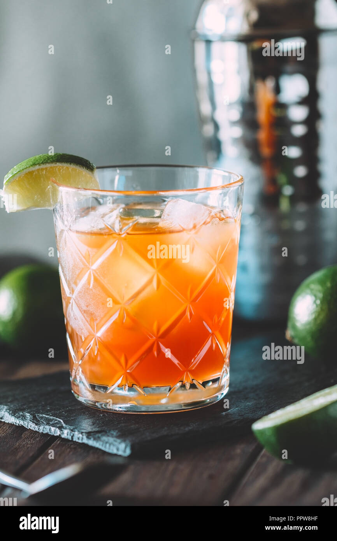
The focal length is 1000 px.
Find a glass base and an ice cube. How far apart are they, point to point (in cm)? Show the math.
Glass base: at (152, 396), depth: about 44.4 cm
Ice cube: at (185, 215), depth: about 43.8 cm
Offset in the image plane: about 8.2 cm
Depth offset = 44.4 - 43.8 = 0.6 cm
Straight-line distance = sqrt(offset in the image plane^2 + depth offset^2) = sqrt(8.2^2 + 0.6^2) = 8.2 cm
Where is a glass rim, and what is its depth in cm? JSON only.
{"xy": [159, 192], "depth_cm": 42.2}
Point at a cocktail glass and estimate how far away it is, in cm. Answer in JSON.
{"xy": [148, 284], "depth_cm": 43.6}
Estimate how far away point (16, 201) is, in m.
0.448
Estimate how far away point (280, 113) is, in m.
0.553
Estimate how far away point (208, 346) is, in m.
0.452
